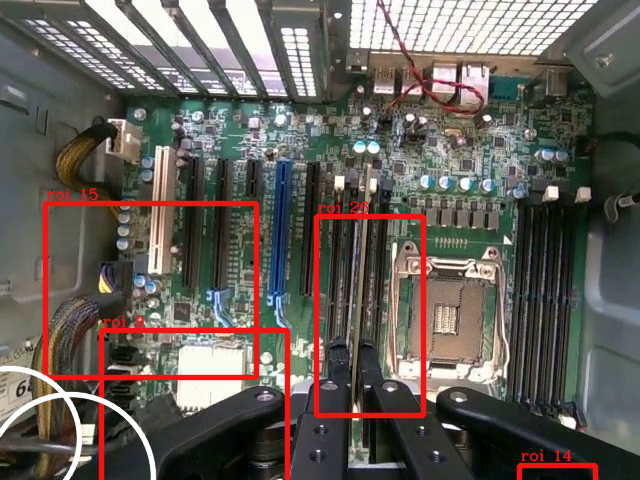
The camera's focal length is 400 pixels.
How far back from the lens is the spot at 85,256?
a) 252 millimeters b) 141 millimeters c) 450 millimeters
a) 252 millimeters
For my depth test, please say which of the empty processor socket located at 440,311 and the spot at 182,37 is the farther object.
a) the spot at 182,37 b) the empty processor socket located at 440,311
b) the empty processor socket located at 440,311
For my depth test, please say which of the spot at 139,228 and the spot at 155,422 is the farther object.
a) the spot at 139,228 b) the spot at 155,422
a) the spot at 139,228
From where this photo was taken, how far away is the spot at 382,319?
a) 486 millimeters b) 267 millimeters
b) 267 millimeters
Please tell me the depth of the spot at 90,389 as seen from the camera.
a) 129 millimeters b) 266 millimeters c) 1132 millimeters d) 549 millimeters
b) 266 millimeters
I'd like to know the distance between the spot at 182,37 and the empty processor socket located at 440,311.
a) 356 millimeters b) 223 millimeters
b) 223 millimeters
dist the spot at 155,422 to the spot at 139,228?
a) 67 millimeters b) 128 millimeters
b) 128 millimeters
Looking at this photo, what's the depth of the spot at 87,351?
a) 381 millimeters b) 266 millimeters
b) 266 millimeters
